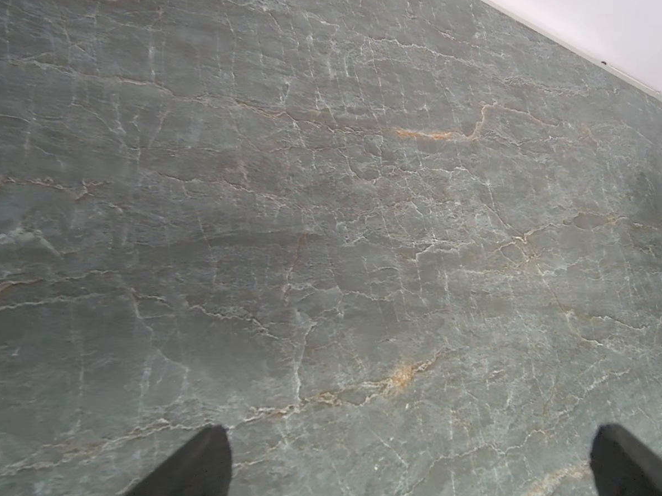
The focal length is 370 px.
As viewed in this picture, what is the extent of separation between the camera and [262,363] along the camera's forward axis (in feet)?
0.691

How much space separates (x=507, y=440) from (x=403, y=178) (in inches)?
7.15

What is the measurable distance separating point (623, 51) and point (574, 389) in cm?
42.2

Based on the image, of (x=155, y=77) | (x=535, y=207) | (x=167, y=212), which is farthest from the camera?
(x=535, y=207)

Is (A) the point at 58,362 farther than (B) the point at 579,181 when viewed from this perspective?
No

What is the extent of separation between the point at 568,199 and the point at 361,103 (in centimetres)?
20.9

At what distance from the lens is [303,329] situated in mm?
221

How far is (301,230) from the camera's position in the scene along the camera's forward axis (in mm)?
239

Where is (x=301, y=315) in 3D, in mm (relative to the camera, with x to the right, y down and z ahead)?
(-14, 36, 223)

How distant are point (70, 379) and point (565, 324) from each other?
308mm

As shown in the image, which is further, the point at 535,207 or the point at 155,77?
the point at 535,207

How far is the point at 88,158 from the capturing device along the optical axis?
0.221 metres

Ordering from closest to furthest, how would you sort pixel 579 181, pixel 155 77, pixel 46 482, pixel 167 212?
pixel 46 482 < pixel 167 212 < pixel 155 77 < pixel 579 181

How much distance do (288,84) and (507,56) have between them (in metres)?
0.238

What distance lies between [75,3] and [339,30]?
163mm

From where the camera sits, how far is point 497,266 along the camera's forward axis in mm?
270

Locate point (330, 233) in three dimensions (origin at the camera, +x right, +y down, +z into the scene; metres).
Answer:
(0.002, -0.009, 0.243)

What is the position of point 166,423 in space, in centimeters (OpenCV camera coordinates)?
(-7.3, 7.6, 19.4)

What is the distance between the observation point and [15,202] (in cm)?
20.7

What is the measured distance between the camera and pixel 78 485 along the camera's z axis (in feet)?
0.593

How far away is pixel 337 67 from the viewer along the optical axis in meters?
0.285

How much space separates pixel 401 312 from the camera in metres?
0.239

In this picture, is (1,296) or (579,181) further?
(579,181)
